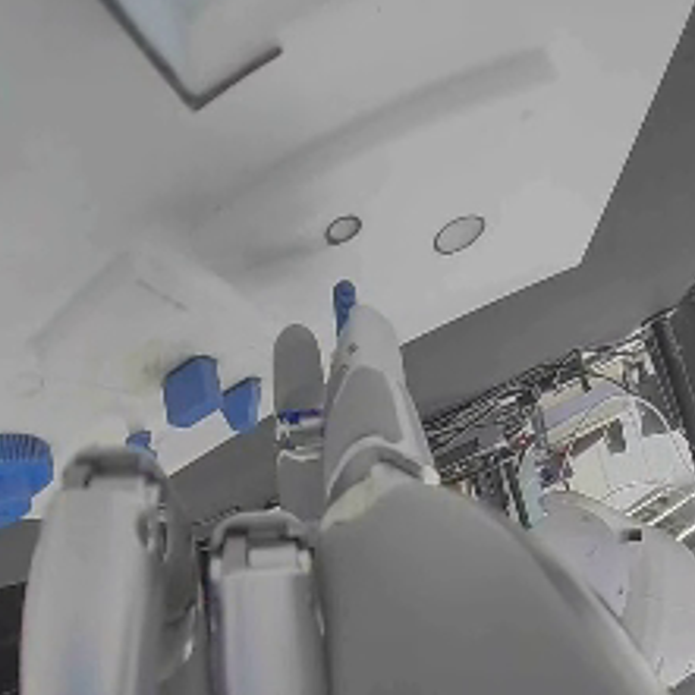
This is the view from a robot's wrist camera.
> Determine whether the spot at pixel <325, 155> is positioned at a distance of less than 5 centimeters from the camera. Write 1 for yes and 0 for no.
0
> What distance separates the spot at pixel <303, 130> from the camera in centimeters? Roughly is fine. Number only.
11
> I wonder if the spot at pixel <410, 344> is further away from the camera than the spot at pixel <567, 29>. Write 1 for yes and 0 for no.
1
> Which of the spot at pixel <297, 180> or the spot at pixel <479, 237> is the shorter distance from the camera?
spot at pixel <297, 180>
> how far between the spot at pixel <297, 180> and the spot at pixel <325, 155>
(in centimeters) Roughly is fine. Number only.
1
> Please report the distance between the lens and the spot at pixel <426, 334>. (in centimeters) Roughly is fine. Number only.
28
